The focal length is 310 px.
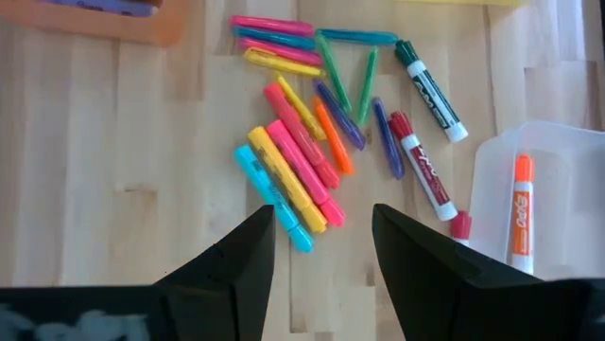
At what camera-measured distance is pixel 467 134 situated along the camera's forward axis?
33.0 cm

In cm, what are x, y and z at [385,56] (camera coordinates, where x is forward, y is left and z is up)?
(33.1, -9.2, 12.1)

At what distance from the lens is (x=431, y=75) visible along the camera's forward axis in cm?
33.2

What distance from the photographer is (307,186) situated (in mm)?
302

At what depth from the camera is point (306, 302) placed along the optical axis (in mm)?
306

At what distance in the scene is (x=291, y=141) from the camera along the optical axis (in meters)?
0.304

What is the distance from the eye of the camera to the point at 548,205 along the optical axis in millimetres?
328

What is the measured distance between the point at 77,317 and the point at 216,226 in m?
0.280

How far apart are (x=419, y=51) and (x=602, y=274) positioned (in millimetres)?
305

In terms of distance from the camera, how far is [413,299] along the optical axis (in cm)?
8.1

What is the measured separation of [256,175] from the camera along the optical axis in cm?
29.7

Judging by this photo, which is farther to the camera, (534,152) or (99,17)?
(534,152)

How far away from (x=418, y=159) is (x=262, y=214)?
254 mm

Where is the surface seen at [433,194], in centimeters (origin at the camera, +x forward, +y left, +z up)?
(31.1, -13.5, -2.7)

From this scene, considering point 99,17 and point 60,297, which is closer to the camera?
point 60,297

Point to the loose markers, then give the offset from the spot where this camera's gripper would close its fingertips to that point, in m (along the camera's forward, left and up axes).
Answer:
(294,180), offset (0.191, 0.016, 0.007)

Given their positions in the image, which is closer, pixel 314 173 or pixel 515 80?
pixel 314 173

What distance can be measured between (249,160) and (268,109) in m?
0.060
